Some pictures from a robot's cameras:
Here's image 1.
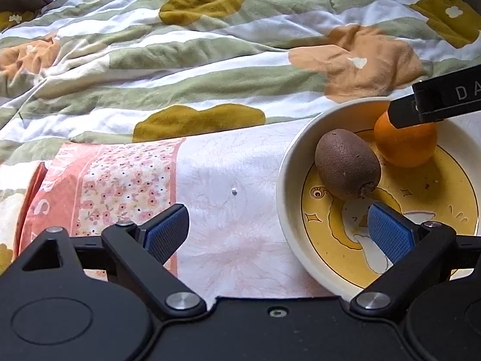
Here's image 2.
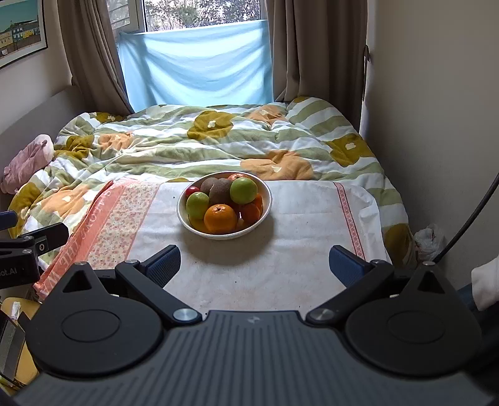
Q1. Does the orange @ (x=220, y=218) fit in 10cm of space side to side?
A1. Yes

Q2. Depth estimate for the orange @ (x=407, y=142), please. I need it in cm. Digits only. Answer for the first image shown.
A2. 25.9

